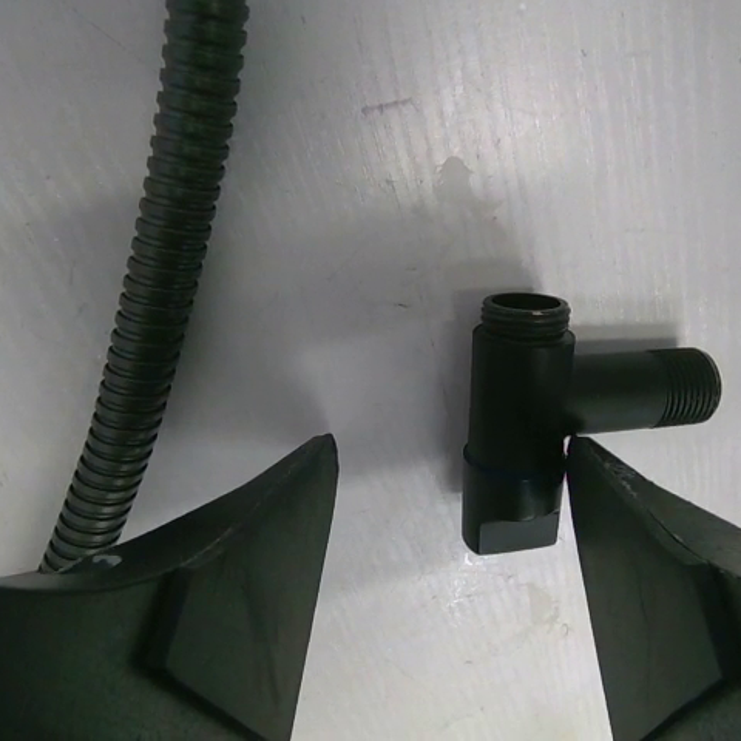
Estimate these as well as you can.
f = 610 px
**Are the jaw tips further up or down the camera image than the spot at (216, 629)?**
up

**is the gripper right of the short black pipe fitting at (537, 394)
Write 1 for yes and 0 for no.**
0

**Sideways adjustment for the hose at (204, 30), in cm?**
left by 4.1cm

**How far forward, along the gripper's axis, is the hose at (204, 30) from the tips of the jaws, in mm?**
roughly 29mm

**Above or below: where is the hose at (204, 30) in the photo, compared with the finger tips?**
above

